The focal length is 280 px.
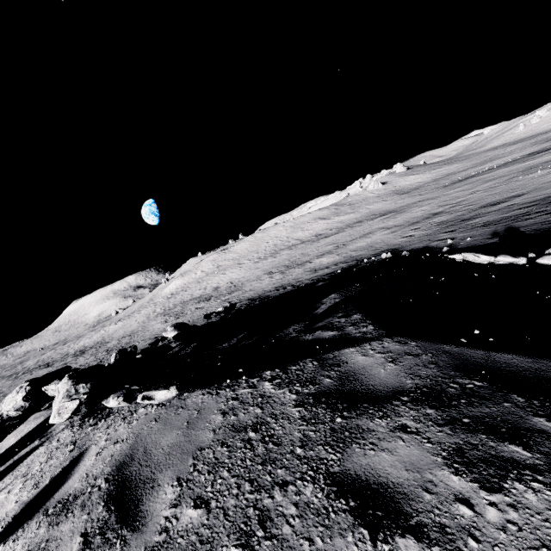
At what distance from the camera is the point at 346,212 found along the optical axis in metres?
68.9

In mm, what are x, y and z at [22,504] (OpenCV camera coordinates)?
(-3318, 3001, 3617)

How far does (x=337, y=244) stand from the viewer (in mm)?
42000

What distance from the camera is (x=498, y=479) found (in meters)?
1.92

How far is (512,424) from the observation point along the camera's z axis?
7.53 ft

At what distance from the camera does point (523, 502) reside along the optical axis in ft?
5.76

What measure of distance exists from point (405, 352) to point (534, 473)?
177 cm

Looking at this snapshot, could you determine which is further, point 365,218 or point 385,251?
point 365,218

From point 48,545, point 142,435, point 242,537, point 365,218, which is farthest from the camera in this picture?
point 365,218

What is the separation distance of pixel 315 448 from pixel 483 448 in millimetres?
1361

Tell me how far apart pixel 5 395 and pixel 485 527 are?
61.9 m

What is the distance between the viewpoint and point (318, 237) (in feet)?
180

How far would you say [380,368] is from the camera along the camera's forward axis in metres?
3.48

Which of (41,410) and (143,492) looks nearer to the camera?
(143,492)

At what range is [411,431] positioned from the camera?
2.48m

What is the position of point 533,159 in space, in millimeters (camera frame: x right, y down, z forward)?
(38812, -17430, 41469)

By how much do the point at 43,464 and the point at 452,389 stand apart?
6095mm

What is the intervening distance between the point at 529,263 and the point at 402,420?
8.13m

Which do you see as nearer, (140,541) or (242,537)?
(242,537)

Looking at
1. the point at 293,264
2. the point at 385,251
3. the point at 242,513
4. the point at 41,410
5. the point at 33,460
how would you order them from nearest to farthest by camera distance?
the point at 242,513, the point at 33,460, the point at 41,410, the point at 385,251, the point at 293,264

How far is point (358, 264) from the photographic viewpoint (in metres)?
24.0

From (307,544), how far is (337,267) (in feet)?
87.3

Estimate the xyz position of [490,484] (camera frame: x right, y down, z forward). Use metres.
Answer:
(1.49, 1.44, 1.91)
